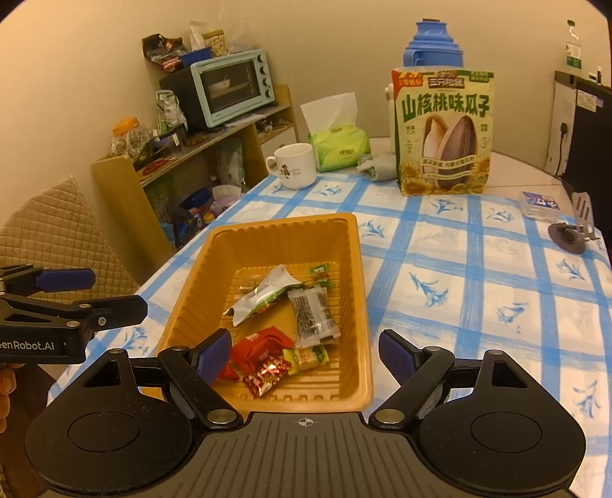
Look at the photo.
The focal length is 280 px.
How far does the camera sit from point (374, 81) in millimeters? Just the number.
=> 1010
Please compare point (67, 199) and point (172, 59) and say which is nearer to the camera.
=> point (67, 199)
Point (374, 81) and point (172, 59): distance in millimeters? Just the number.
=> 877
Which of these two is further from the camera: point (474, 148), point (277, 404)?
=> point (474, 148)
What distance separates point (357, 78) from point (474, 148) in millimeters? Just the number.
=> 855
